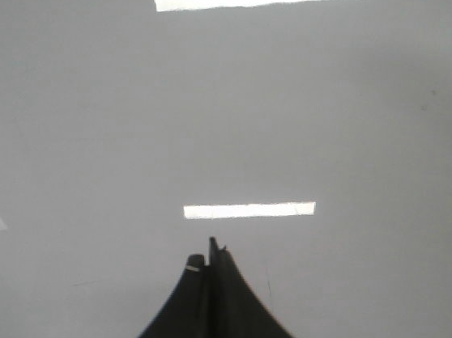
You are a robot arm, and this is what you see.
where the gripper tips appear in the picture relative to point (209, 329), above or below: above
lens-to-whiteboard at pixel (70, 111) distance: 40 centimeters
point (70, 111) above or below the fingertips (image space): above
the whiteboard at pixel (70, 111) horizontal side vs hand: left
